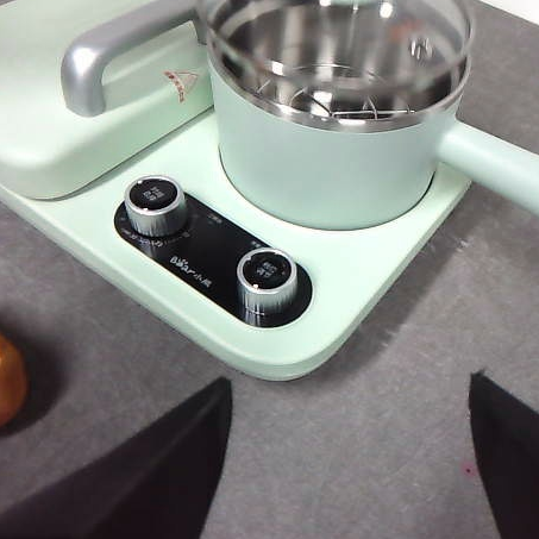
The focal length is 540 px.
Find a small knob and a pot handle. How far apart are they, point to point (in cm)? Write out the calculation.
Small knob: at (156, 204), depth ≈ 31.1 cm
Pot handle: at (534, 182), depth ≈ 30.0 cm
Difference in the image plane ≈ 21.5 cm
Depth difference = 31.1 − 30.0 = 1.1 cm
Total distance = √(difference in the image plane² + depth difference²) = √(21.5² + 1.1²) = 21.5 cm
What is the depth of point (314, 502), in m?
0.295
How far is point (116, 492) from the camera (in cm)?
7.7
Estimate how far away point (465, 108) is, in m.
0.533
